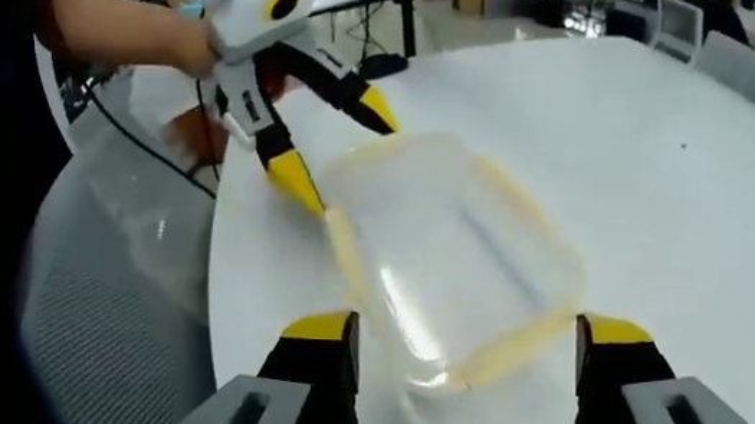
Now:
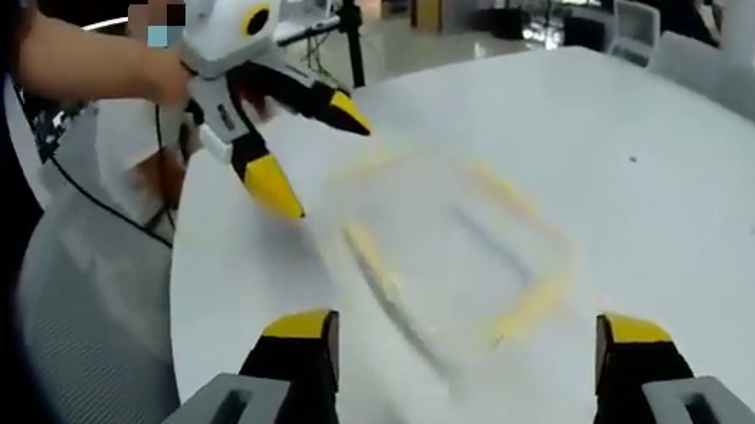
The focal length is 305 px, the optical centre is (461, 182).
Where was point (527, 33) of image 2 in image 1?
[568, 22]
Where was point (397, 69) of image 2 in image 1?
[441, 46]
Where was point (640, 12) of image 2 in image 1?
[683, 10]
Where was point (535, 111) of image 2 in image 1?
[590, 92]
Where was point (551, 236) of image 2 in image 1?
[612, 204]
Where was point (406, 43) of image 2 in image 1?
[448, 24]
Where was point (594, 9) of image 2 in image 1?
[637, 3]
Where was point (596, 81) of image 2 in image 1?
[644, 71]
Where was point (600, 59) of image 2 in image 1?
[647, 51]
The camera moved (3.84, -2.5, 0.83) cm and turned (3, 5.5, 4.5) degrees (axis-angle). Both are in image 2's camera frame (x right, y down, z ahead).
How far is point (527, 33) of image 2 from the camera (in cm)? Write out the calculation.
In image 1: (568, 22)
Lens distortion: too large to triangulate
Estimated depth ≈ 455.1 cm
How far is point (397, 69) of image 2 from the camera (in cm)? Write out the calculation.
In image 1: (441, 46)
Lens distortion: too large to triangulate
Estimated depth ≈ 311.6 cm
